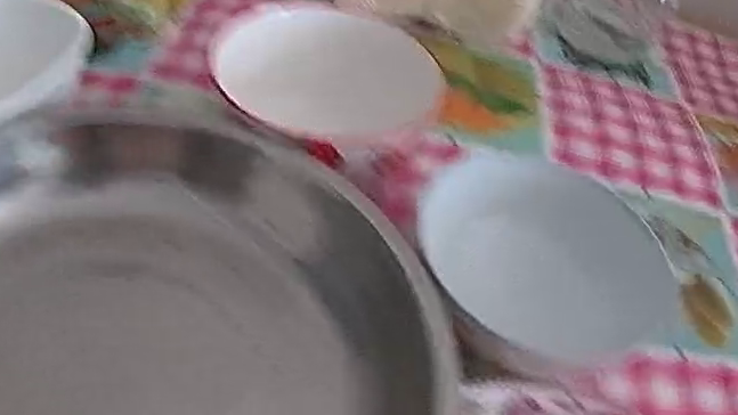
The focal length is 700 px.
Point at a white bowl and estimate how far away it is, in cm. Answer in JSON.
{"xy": [548, 266], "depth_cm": 31.9}
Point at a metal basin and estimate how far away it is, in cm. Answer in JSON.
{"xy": [59, 291], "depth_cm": 23.0}
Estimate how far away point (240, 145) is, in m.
0.271
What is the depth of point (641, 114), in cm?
48.1
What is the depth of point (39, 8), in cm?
29.2
